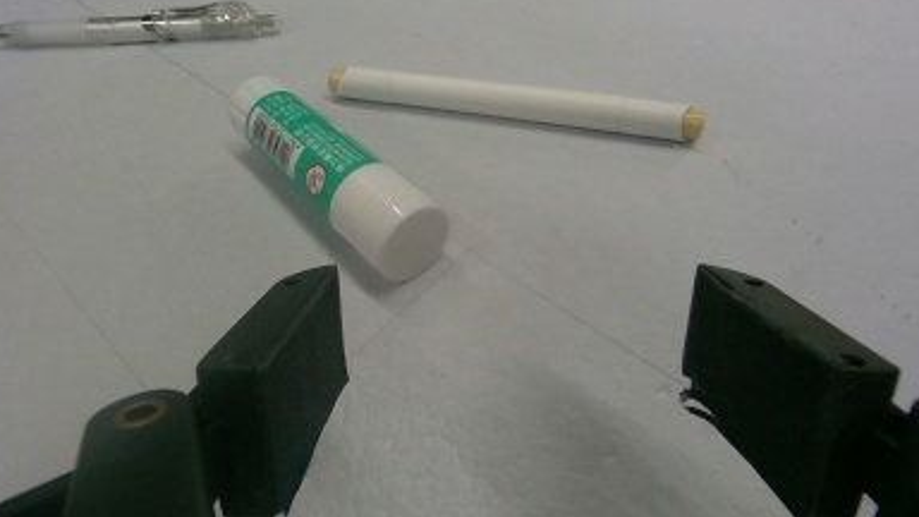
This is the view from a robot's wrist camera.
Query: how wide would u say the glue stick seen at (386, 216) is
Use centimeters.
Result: roughly 2.2 centimeters
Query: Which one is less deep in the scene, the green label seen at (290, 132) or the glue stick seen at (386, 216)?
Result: The glue stick, by the look of it.
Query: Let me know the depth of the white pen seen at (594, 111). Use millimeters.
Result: It's roughly 190 millimeters from the lens.
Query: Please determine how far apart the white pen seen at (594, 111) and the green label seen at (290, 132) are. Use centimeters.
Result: Looks like 10.7 centimeters.
